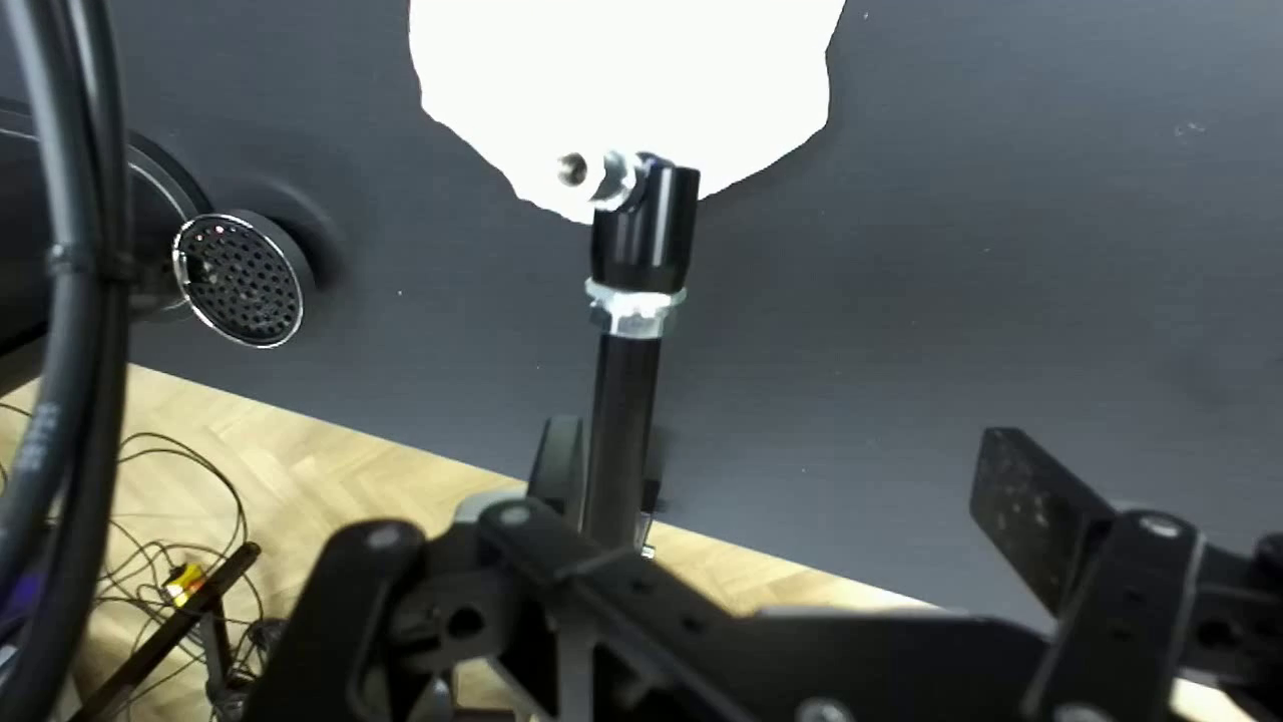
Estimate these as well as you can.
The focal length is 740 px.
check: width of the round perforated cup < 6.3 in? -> Yes
